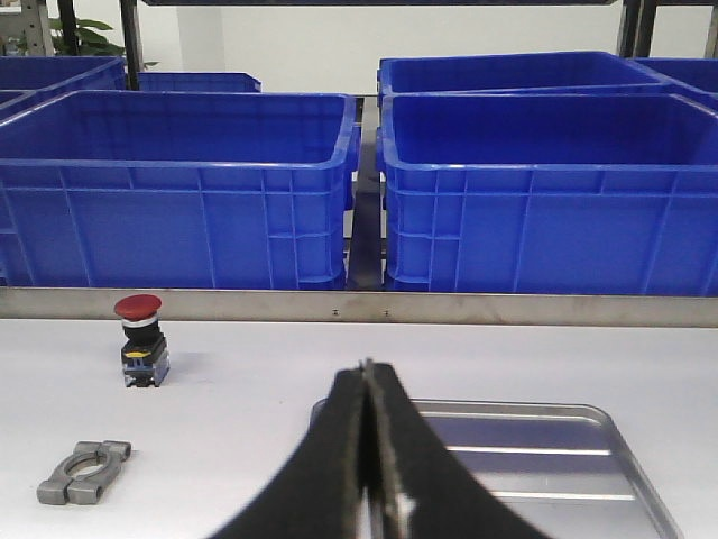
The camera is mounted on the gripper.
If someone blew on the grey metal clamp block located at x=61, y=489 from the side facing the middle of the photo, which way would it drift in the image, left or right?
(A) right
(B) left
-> (B) left
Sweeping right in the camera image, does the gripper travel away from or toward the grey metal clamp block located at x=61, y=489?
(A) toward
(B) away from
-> (B) away from
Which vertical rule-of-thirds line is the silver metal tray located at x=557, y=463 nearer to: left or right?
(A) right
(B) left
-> (A) right
